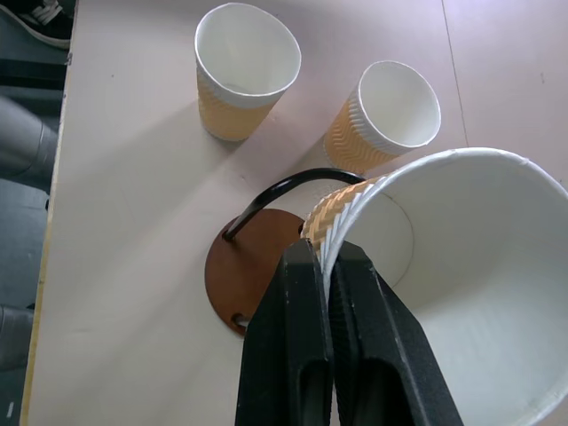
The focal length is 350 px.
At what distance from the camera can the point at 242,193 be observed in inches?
11.84

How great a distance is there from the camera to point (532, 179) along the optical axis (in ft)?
0.27

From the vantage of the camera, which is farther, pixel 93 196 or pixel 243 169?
pixel 243 169

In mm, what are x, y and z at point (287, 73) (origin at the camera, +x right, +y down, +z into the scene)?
(6, -103, 257)

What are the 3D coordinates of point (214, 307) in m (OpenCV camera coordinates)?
(-0.049, 0.072, 0.265)

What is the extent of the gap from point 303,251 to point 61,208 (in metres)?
0.24

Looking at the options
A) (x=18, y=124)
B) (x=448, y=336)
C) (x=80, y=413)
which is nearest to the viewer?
(x=448, y=336)

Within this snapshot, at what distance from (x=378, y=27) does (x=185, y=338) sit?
383 millimetres

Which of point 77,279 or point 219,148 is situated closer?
point 77,279

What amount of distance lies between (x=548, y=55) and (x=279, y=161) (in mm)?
452

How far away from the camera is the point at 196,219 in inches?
11.13

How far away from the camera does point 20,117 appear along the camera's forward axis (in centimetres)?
38.3

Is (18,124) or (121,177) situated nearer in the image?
(121,177)

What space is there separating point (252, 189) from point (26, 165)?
289 millimetres

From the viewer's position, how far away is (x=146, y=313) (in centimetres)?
25.6

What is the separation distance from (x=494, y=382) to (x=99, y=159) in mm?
278

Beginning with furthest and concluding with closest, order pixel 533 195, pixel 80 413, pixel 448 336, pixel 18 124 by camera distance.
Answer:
pixel 18 124 > pixel 80 413 > pixel 448 336 > pixel 533 195

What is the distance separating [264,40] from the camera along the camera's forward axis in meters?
0.26

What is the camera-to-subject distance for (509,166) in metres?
0.08

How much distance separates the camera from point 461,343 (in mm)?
119

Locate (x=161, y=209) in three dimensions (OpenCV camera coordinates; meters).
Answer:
(-0.093, -0.003, 0.276)

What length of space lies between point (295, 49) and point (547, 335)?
8.78 inches

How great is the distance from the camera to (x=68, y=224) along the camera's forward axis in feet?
0.83
